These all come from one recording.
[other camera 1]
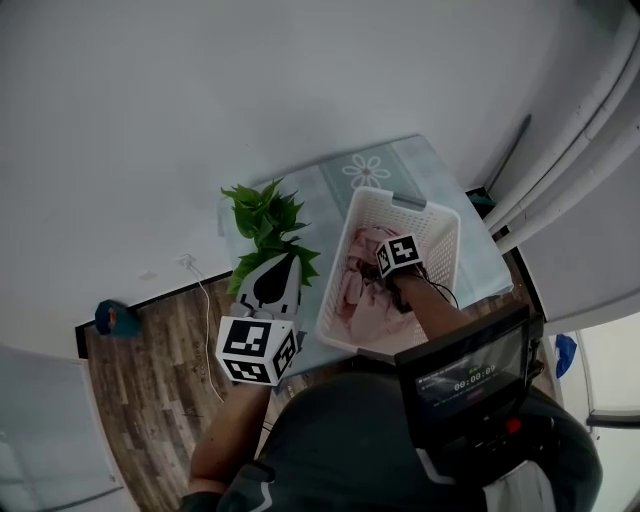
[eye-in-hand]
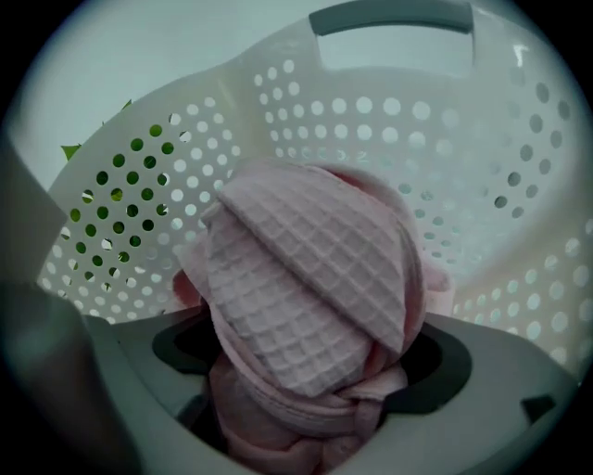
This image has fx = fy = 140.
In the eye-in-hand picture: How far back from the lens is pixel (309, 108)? ~29.5 cm
